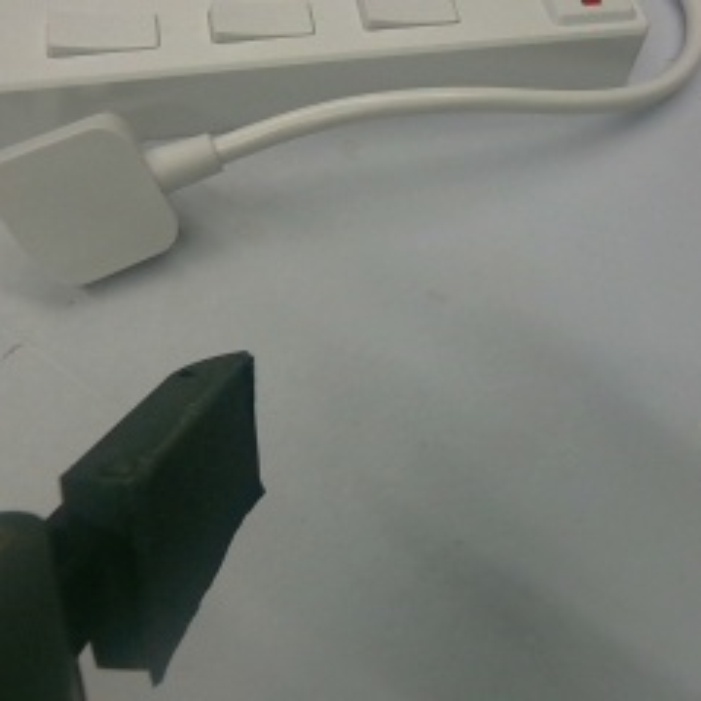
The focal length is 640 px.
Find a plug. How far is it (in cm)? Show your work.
Location: (80, 188)
Opposite edges: (9, 230), (213, 149)
Span in pixels = √((213 - 9)² + (230 - 149)²) = 219 px
Physical span ≈ 5.2 cm
Distance = focal length · physical span / span in pixels = 640 · 5.2 / 219 = 15.2 cm
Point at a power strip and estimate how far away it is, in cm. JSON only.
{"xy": [200, 65], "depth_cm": 17.7}
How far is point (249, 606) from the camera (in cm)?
14.8
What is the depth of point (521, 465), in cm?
16.6
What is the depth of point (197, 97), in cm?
18.4
